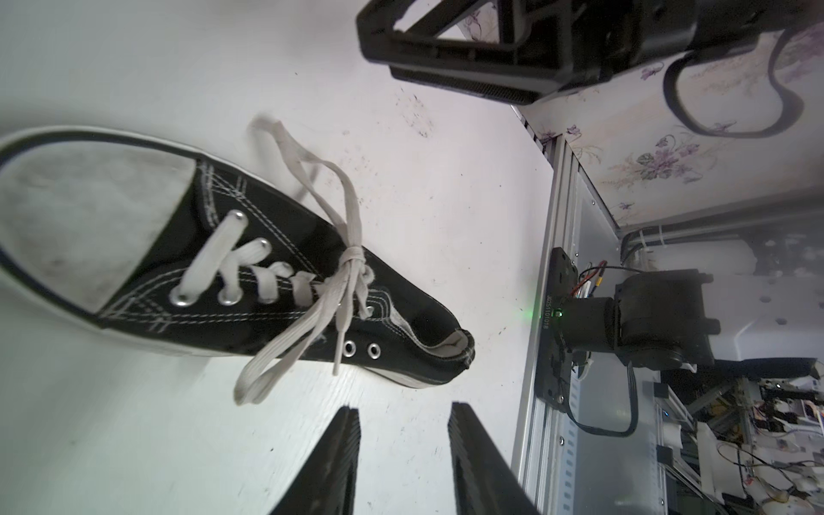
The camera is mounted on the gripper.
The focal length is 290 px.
From the jaws, how far left or right is the knot in inches? Return JSON. Use signs: + is left.
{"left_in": 1}
In the image from the wrist camera, what shift lines the gripper up on the shoe in inches? Return JSON. Count left and up as positive.
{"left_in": 4, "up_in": 2}
Robot, how far forward along the approach axis is the knot from your fingertips in inches? Return JSON.
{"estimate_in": 3}
Would moving the gripper 3 inches in its pointing direction leave it still before the shoe? Return JSON.
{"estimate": false}
